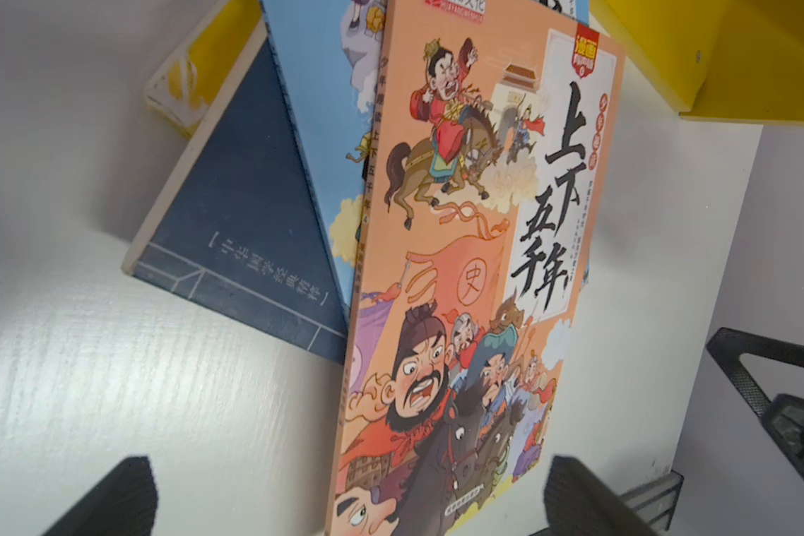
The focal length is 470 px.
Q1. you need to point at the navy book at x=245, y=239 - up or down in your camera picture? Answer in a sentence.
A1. Head up to aim at the navy book at x=245, y=239.

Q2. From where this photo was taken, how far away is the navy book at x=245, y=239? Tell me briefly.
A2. Around 14.4cm.

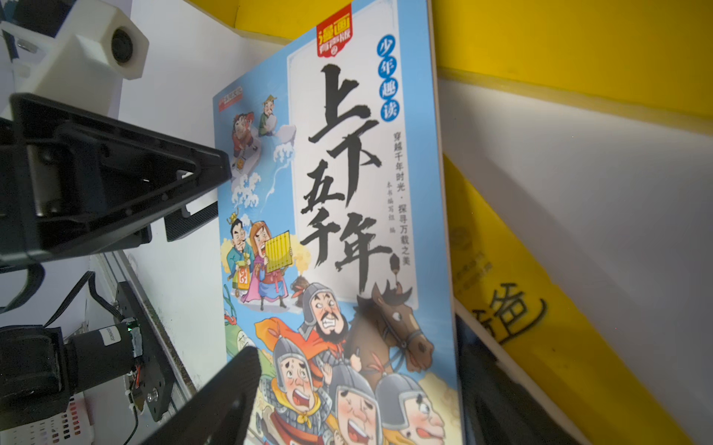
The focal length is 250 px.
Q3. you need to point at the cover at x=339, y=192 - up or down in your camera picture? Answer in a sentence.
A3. Head up to aim at the cover at x=339, y=192.

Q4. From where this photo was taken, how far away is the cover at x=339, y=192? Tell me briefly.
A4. Around 11.9cm.

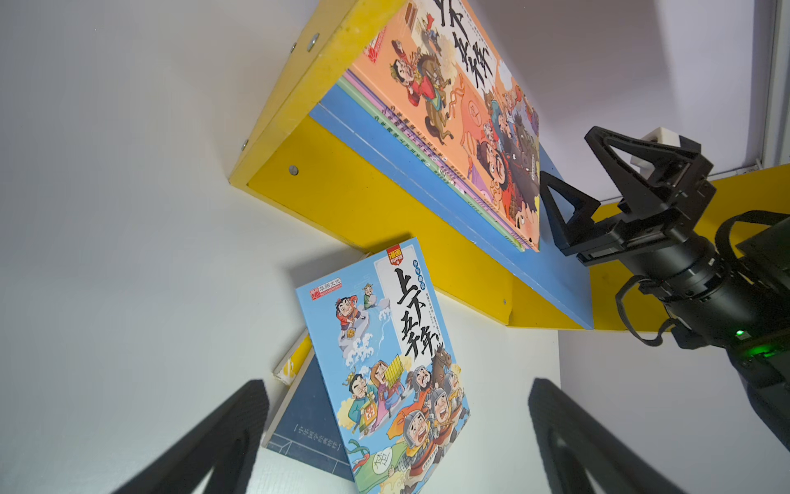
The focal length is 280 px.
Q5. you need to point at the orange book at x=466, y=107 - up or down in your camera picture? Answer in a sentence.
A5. Head up to aim at the orange book at x=466, y=107.

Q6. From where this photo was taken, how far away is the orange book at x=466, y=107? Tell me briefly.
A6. Around 21.3cm.

